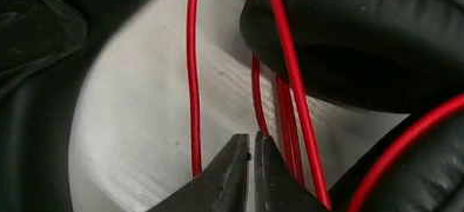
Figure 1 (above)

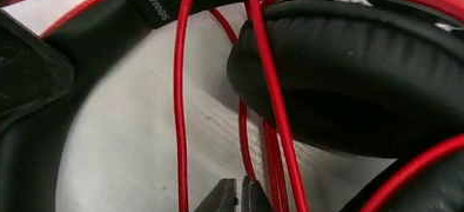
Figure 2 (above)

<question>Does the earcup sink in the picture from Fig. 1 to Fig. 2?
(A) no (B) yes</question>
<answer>B</answer>
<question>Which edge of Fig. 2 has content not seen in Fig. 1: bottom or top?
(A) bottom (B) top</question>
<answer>B</answer>
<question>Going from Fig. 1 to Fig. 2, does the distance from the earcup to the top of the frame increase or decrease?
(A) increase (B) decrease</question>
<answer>A</answer>
